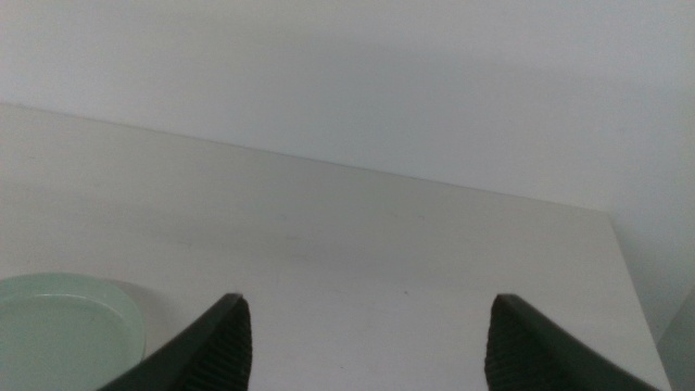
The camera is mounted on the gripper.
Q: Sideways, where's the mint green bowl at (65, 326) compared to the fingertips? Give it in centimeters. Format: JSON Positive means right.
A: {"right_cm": -23.9}
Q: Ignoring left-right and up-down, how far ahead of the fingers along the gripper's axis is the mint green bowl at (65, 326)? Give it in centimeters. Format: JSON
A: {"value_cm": 24.3}
